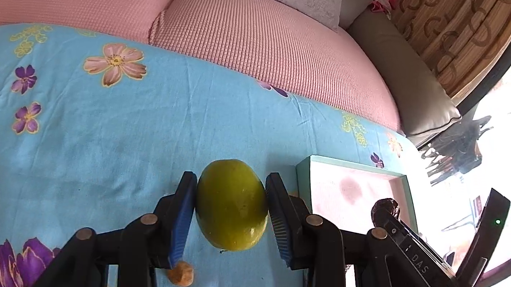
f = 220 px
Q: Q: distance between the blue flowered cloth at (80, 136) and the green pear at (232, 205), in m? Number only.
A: 0.192
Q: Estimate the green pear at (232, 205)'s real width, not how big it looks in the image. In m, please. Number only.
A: 0.034
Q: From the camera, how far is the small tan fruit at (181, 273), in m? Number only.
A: 0.152
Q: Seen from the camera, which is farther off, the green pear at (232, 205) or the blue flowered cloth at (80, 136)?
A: blue flowered cloth
